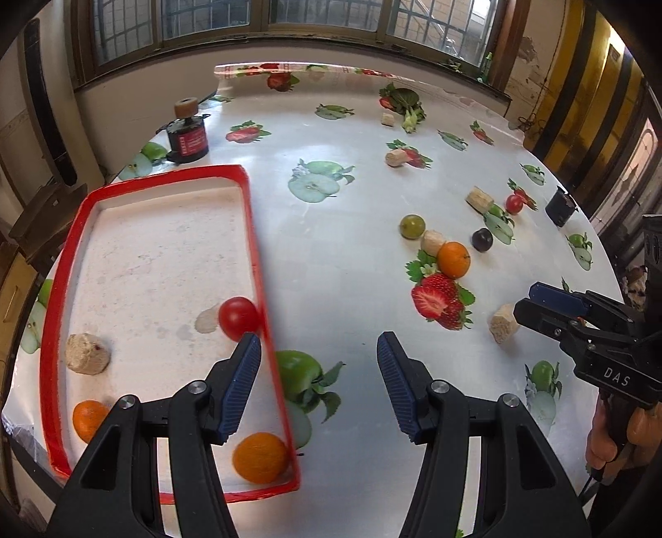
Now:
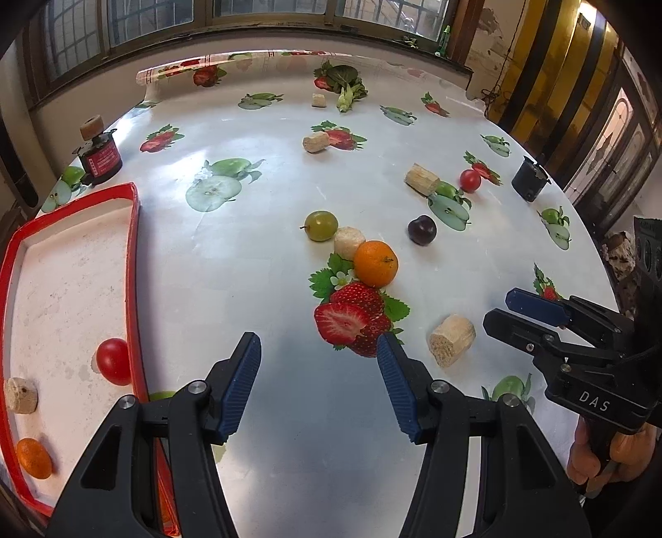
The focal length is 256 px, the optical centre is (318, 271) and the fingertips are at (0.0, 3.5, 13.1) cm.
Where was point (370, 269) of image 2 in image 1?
[453, 262]
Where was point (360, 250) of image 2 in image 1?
[445, 247]
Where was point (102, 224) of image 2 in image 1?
[200, 198]
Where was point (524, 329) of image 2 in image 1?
[552, 316]
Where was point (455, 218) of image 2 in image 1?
[503, 234]
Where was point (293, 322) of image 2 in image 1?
[396, 298]
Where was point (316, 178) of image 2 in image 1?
[400, 188]
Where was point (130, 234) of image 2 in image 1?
[249, 210]
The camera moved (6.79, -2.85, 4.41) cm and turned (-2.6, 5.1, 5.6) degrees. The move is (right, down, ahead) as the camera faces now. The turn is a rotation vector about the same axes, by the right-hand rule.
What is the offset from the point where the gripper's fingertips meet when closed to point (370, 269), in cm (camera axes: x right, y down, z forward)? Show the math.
Same point in image 1: (453, 262)
Lens distortion: too large to triangulate
Depth: about 18.2 cm
Right of the camera = (x - centre x) * depth / focal length = (370 - 318) * 18.2 / 256 = 3.7 cm
Down from the camera = (y - centre y) * depth / focal length = (269 - 271) * 18.2 / 256 = -0.1 cm
From the fingertips = (right, down, depth) - fingertips = (3.7, -0.1, 18.2) - (0.0, 3.5, 13.1) = (3.7, -3.6, 5.1) cm
If I closed now, would that point be between the fingertips? no
